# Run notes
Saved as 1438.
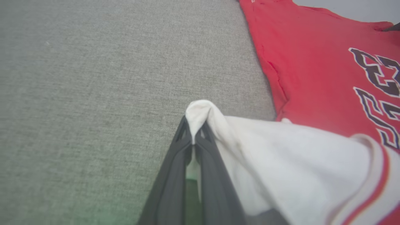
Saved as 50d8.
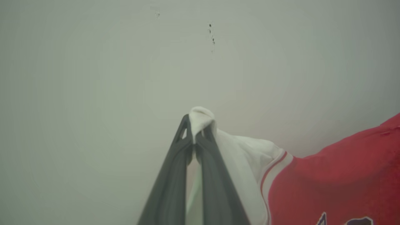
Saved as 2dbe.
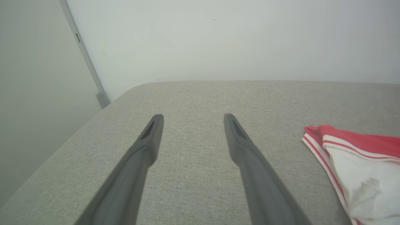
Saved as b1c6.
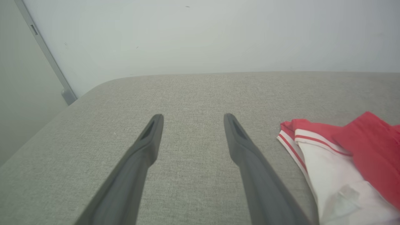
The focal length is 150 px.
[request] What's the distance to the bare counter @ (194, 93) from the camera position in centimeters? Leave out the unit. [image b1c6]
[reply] 33.1
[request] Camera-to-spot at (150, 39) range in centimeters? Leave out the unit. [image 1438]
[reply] 15.1
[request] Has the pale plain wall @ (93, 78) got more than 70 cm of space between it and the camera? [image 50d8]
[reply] no
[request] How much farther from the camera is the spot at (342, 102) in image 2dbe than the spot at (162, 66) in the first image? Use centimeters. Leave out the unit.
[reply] 17.1
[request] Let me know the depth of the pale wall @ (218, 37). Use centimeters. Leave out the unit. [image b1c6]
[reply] 53.2
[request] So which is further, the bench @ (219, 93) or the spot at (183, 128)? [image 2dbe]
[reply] bench @ (219, 93)
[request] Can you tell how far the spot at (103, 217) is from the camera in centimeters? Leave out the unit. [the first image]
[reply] 7.6
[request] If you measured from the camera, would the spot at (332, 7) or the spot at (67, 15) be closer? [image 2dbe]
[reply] spot at (332, 7)
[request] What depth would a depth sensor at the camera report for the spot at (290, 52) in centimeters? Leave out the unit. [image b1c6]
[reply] 53.6
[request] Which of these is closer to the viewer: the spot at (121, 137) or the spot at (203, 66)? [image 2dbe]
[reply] spot at (121, 137)
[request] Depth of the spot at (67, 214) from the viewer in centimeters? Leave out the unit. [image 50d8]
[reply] 28.1
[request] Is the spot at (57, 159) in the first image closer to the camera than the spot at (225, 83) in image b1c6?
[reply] yes
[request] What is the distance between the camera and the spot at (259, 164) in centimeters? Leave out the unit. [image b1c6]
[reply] 6.7
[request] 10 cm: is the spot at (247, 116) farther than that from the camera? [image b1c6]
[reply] yes
